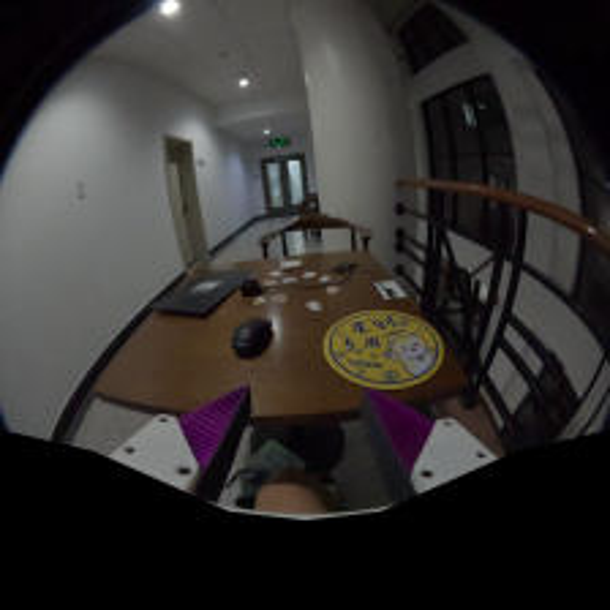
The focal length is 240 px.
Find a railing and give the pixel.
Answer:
(505, 260)

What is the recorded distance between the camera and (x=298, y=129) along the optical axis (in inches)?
192.45

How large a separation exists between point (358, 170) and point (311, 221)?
53.0cm

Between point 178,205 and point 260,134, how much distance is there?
3.580 meters

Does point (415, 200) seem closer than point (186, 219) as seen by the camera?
Yes

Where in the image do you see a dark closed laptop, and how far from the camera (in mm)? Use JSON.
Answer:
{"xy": [205, 292], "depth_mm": 664}

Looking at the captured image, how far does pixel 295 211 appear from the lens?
22.980 feet

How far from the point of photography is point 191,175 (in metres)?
3.128

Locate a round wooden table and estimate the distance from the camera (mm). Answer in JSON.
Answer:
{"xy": [300, 377], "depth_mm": 361}

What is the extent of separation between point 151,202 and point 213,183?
7.109 feet

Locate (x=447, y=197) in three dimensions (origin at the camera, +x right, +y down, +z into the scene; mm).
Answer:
(3451, -2586, 4579)

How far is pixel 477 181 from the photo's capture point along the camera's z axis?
3388 millimetres

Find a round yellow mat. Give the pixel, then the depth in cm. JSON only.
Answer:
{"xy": [382, 347], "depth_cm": 40.0}

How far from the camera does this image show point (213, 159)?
3.803m

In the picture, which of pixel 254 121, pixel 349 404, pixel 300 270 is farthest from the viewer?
pixel 254 121

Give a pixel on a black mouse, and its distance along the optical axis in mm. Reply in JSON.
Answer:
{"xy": [254, 336], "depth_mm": 428}

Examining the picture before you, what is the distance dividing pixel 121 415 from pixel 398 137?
8.863 ft

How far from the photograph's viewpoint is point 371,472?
77.9cm

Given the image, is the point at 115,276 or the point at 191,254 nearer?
the point at 115,276

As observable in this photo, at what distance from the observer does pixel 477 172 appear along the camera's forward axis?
10.804 ft

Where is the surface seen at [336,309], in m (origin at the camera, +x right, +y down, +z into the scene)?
(0.070, 0.011, 0.540)

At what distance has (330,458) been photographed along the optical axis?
0.862 m
